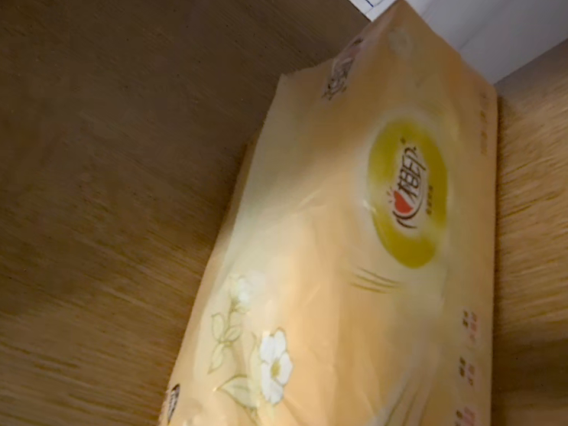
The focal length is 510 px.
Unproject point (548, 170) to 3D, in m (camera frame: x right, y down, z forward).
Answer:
(0.079, -0.012, 0.143)

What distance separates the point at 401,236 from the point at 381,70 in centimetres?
4.5

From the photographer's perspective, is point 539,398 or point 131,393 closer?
point 539,398

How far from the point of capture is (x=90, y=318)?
15.9cm

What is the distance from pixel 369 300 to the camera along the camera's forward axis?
113 millimetres

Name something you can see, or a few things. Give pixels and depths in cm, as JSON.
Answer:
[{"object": "pale orange tissue pack", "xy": [352, 289], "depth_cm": 11.3}]

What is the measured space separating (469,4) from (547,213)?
181 mm

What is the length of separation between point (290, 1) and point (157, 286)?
129 mm

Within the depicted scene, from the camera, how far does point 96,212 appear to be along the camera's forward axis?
6.61 inches

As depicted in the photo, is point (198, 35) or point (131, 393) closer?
point (131, 393)

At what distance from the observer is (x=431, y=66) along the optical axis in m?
0.152

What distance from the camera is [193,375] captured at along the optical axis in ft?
0.469

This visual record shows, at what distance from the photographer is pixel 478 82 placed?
16.7 cm

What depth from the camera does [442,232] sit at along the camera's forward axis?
0.129m

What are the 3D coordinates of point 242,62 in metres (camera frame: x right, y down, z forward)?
(-0.014, -0.054, 0.208)

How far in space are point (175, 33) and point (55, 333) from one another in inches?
4.08

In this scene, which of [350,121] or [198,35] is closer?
[350,121]

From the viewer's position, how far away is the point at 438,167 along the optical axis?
0.447ft
